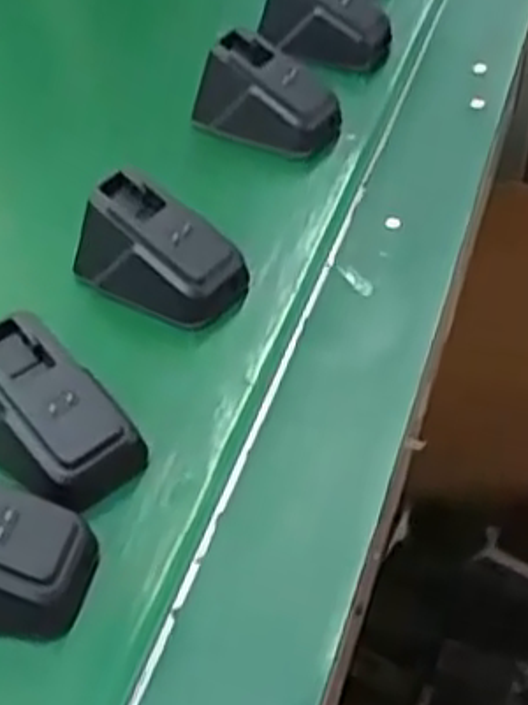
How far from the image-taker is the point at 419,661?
875 mm

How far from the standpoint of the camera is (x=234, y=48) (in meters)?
0.52

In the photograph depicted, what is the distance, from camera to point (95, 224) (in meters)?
0.43

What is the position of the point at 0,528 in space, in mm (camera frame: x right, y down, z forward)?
(-81, 54, 323)

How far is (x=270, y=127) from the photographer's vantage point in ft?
1.66

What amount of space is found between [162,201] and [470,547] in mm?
608

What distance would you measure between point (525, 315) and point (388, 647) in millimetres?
303

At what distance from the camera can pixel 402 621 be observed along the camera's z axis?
0.87 meters

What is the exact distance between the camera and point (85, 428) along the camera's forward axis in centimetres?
35.8

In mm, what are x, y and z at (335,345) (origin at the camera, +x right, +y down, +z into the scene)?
(28, -2, 413)

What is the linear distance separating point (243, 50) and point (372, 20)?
93 millimetres

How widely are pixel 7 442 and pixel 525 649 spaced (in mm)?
624

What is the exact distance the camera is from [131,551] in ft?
6.03

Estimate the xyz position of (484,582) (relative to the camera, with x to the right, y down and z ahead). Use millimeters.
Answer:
(189, 197, 886)

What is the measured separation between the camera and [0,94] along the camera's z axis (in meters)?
1.60

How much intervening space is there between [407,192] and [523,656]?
0.52 m

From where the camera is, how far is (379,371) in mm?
410
